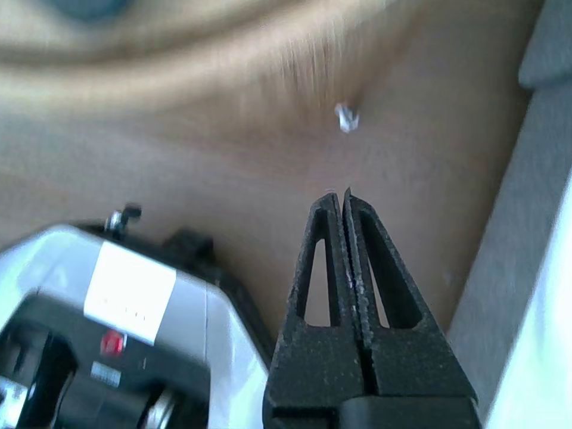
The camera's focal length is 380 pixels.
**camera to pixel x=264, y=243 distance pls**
Pixel x=264, y=243 sits about 725 millimeters away.

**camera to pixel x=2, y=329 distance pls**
Pixel x=2, y=329 sits about 571 millimeters away.

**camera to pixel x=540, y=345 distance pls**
Pixel x=540, y=345 sits about 369 millimeters away.

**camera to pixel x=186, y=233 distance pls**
Pixel x=186, y=233 sits about 743 millimeters away.

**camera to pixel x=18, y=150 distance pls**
Pixel x=18, y=150 sits about 792 millimeters away.

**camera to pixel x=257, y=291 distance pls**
Pixel x=257, y=291 sits about 735 millimeters away.

